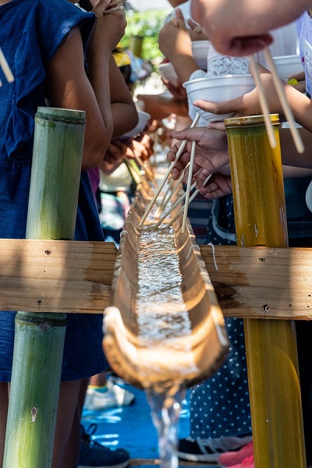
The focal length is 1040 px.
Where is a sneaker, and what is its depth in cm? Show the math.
Location: (208, 448)
Edges: (177, 452), (251, 440)
Size in pixels = sqrt((251 - 177)^2 + (452 - 440)^2) = 75 px
Physical size: about 18.4 cm
Distance from the camera = focal length * physical size / size in pixels = 1040 * 18.4 / 75 = 255.1 cm
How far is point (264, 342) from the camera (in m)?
1.582
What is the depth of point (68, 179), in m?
1.612
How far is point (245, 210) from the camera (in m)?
1.612
